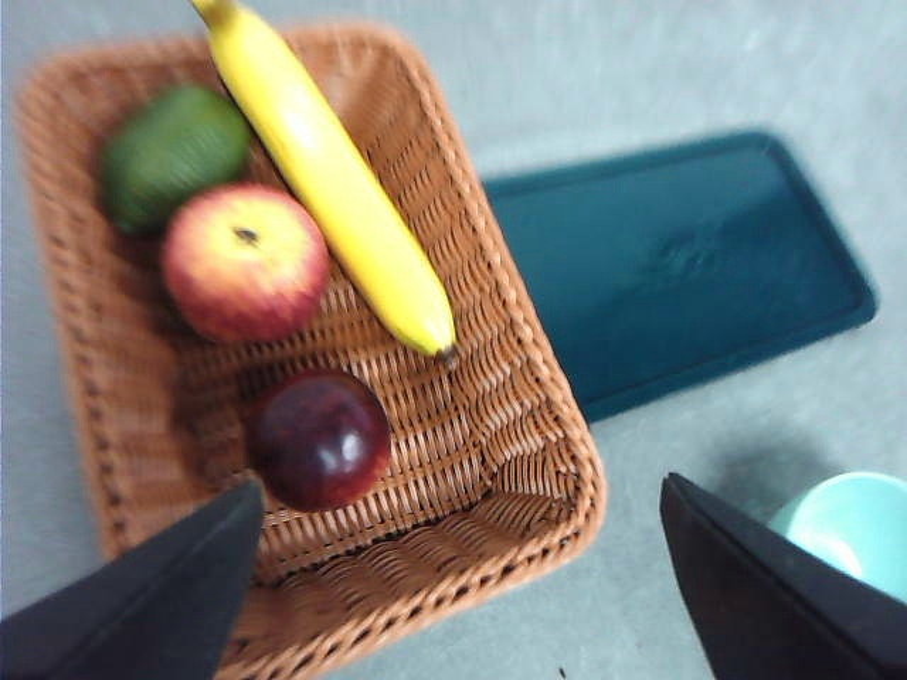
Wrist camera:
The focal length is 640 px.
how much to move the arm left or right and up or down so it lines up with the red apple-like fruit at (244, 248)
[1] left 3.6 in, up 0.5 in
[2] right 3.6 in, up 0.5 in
1
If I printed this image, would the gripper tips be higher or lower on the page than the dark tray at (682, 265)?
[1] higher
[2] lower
2
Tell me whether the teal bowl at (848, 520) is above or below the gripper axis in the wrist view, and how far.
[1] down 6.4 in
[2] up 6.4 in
1
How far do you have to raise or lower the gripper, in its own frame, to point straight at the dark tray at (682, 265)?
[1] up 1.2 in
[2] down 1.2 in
2
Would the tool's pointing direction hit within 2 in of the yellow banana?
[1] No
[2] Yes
1
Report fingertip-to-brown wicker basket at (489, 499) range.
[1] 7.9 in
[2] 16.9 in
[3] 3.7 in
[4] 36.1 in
1
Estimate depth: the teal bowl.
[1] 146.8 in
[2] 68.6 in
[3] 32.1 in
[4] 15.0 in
4
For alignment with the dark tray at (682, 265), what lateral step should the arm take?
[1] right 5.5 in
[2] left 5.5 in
1
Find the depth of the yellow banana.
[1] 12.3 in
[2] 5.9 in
1
